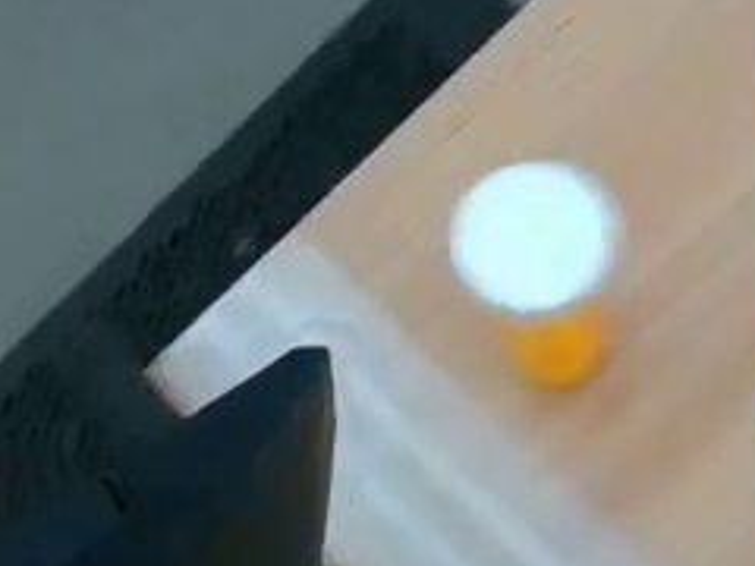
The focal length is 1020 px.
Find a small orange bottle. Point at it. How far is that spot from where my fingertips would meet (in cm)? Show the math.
Where the fingertips would meet: pixel (554, 392), depth ≈ 11.0 cm
Small orange bottle: pixel (536, 231), depth ≈ 17.0 cm
Ahead = object depth - fingertip depth = 17.0 - 11.0 = 6.0 cm
Right of the fingertips ≈ 0.3 cm
Down from the fingertips ≈ -1.6 cm
Straight-line distance = sqrt(ahead^2 + right^2 + down^2) = sqrt(6.0^2 + 0.3^2 + (-1.6)^2) = 6.2 cm
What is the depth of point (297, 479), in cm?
8.9
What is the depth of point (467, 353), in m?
0.225
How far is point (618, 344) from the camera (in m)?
0.221
